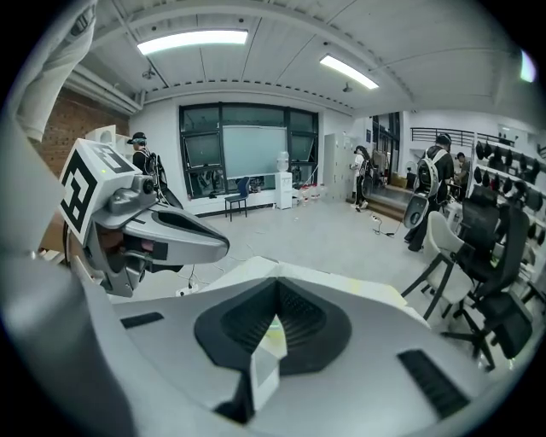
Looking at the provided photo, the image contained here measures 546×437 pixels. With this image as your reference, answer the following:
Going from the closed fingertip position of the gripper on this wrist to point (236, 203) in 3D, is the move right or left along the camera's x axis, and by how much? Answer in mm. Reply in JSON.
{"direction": "left", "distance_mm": 913}

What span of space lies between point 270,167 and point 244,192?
1200 mm

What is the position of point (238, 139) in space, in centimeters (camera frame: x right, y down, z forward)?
(-90.6, -177.6, 269.6)

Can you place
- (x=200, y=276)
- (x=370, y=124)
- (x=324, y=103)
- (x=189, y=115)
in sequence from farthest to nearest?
(x=370, y=124), (x=324, y=103), (x=189, y=115), (x=200, y=276)

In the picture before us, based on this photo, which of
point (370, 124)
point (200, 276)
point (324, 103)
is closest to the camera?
point (200, 276)

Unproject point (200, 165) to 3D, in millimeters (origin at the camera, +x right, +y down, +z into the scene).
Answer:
(-1767, -1161, 2618)

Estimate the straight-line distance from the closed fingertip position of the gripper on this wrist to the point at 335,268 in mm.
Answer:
1439

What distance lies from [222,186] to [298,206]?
1.935m

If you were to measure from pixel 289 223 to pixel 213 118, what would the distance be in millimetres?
2878

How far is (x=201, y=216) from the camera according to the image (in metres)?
2.654

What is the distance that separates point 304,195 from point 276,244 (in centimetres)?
177.1

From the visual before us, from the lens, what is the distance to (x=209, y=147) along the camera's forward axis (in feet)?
8.313

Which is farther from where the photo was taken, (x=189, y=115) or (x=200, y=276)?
(x=189, y=115)

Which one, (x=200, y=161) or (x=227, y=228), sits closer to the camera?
(x=227, y=228)

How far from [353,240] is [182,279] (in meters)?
2.260

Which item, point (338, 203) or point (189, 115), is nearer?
point (189, 115)

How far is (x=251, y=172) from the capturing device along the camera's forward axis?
3095 millimetres

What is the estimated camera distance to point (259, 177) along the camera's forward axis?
3224mm

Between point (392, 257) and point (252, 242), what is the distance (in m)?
1.905

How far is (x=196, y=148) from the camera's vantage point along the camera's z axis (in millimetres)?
2439

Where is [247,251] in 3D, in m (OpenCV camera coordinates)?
(-0.379, 0.471, 1.610)

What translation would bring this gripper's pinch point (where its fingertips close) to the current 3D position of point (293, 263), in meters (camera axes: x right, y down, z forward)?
(0.188, 0.493, 1.291)

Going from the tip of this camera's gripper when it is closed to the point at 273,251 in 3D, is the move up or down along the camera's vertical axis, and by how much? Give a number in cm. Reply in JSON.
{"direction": "down", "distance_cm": 41.2}

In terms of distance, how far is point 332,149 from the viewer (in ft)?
9.433

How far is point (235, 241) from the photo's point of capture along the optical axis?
5.979 feet

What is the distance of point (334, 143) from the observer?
2758 mm

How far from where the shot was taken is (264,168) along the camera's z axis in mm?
3179
